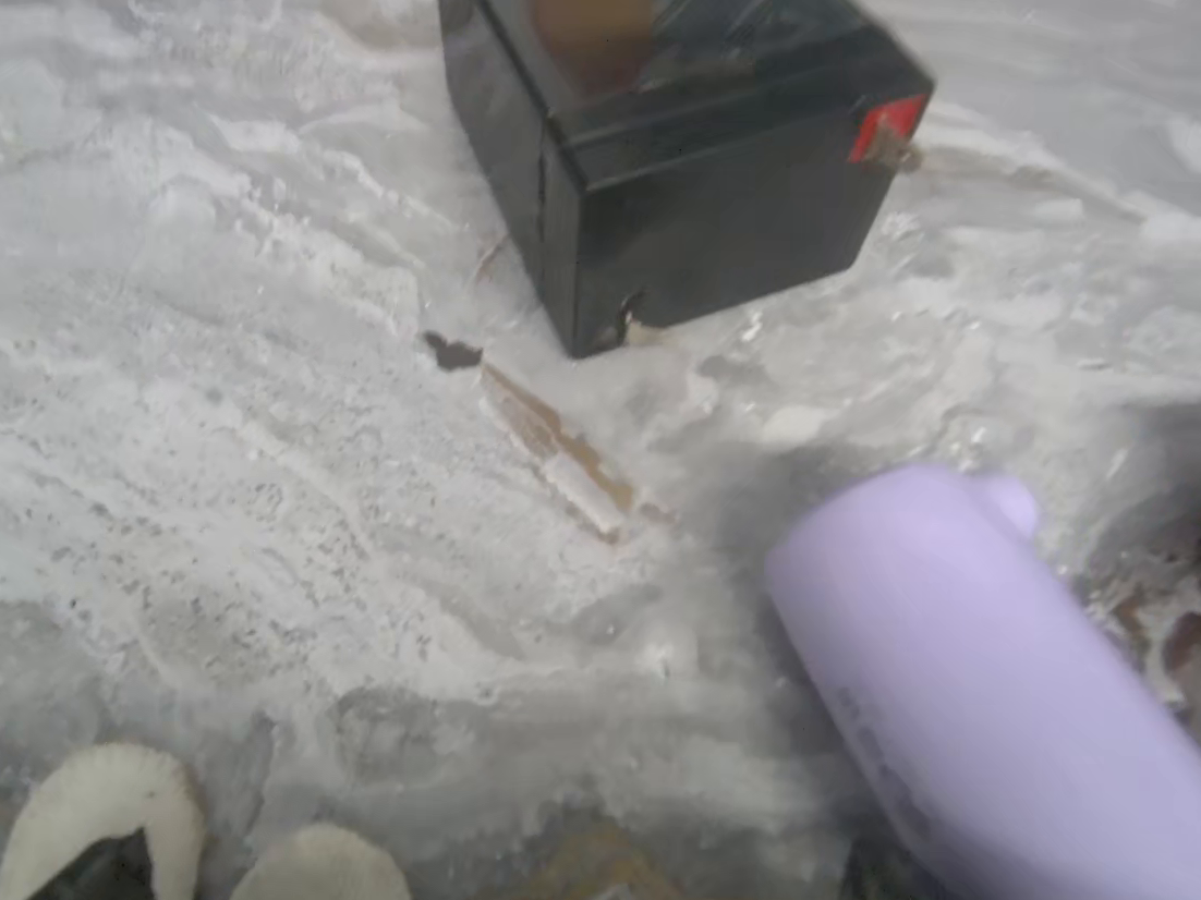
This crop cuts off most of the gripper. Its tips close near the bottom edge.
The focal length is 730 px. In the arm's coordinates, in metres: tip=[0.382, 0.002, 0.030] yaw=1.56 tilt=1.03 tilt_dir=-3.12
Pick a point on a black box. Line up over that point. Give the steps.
Black box: pixel (689, 106)
Spot straight below the gripper: (504, 892)
Gap right in the image: about 0.037 m
Gap up in the image: about 0.116 m
Image right, in the arm's axes = (cos(yaw), sin(yaw)) = (cos(1.56), sin(1.56)) = (0.011, 1.000)
Image up, in the arm's axes = (-sin(yaw), cos(yaw)) = (-1.000, 0.011)
Move = gap right * image right + gap up * image up = 0.037 * (0.011, 1.000) + 0.116 * (-1.000, 0.011) = (-0.116, 0.038) m
Target = tip + move = (0.382, 0.002) + (-0.116, 0.038) = (0.266, 0.040) m
Length of the move = sqrt((-0.116)^2 + 0.038^2) = 0.122 m
Already lined up (within 0.02 m)? 0.122 >= 0.02, so no
